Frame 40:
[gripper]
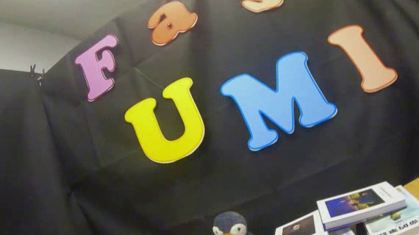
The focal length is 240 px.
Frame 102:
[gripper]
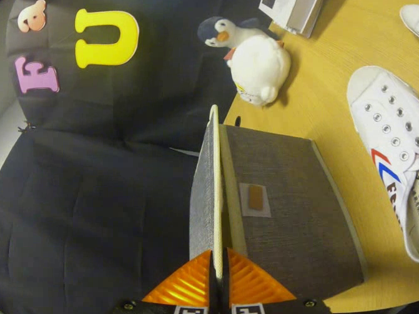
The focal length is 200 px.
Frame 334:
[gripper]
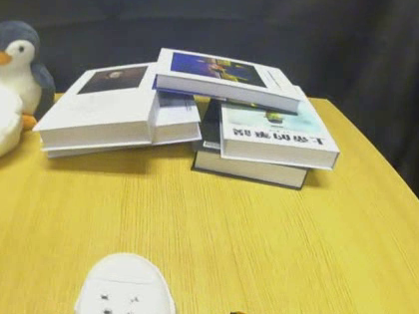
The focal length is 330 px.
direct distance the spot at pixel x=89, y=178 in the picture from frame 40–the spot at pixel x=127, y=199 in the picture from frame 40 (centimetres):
24.7
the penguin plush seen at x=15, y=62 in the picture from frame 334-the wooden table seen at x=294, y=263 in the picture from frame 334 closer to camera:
wooden table
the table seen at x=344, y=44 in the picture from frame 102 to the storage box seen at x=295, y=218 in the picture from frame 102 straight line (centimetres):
33.5
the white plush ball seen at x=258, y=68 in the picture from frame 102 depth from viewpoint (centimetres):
38.9
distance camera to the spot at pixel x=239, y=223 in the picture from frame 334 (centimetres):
39.6
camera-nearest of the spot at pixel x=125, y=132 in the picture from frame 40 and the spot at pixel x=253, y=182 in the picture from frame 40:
spot at pixel x=253, y=182 in the picture from frame 40
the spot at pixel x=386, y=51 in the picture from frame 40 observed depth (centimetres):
73.5
